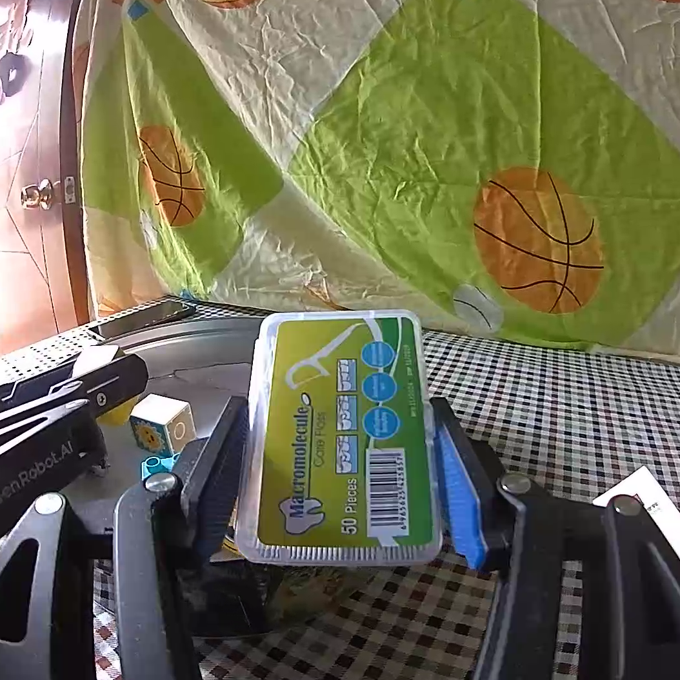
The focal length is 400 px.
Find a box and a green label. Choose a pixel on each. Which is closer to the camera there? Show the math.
Box: pixel (160, 422), depth: about 23.8 cm
Green label: pixel (347, 477), depth: about 9.0 cm
Compare the depths: 9.0 < 23.8
Closer: green label
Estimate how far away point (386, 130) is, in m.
0.41
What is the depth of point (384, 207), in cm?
44.4
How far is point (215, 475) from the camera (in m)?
0.08
